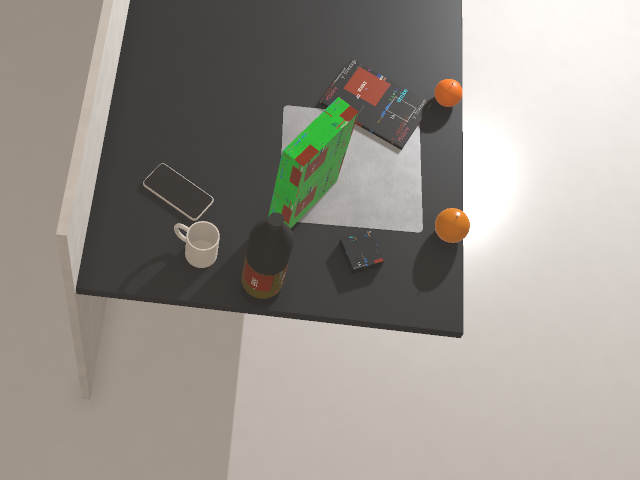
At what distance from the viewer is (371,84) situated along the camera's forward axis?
2538 mm

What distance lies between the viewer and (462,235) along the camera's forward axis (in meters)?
2.33

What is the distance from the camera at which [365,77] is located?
2.54 meters

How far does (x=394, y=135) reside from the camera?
8.134 feet

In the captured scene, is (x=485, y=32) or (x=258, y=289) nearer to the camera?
(x=258, y=289)

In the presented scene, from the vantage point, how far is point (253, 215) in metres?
2.34

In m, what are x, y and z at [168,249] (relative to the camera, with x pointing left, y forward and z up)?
(0.328, 2.266, -0.021)

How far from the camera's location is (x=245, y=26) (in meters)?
2.58

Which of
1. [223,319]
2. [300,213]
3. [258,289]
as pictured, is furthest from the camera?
[223,319]

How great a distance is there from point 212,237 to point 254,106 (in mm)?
384

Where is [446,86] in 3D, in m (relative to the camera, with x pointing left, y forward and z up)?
(-0.303, 2.505, 0.368)

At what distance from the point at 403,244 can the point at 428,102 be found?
1.298ft

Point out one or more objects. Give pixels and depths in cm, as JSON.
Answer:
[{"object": "mug", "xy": [200, 243], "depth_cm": 228.0}, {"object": "phone", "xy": [178, 192], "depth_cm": 232.5}]

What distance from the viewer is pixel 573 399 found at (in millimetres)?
3004

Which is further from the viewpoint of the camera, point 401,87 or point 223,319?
point 223,319

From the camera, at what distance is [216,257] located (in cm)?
226.7

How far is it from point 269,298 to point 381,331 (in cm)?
86.3

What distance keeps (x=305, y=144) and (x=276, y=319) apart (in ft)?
3.21
